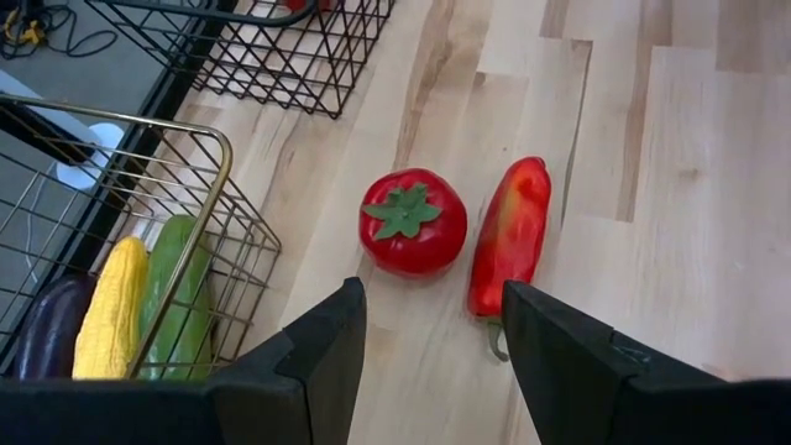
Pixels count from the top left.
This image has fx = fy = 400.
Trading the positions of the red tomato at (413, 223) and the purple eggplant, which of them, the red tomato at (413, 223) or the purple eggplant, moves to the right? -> the purple eggplant
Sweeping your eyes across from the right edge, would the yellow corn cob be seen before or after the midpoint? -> after
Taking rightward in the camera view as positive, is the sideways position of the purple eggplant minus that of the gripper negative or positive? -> negative
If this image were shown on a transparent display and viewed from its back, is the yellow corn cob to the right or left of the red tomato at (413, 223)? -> right
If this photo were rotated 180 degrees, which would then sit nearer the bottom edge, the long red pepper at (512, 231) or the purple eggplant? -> the long red pepper
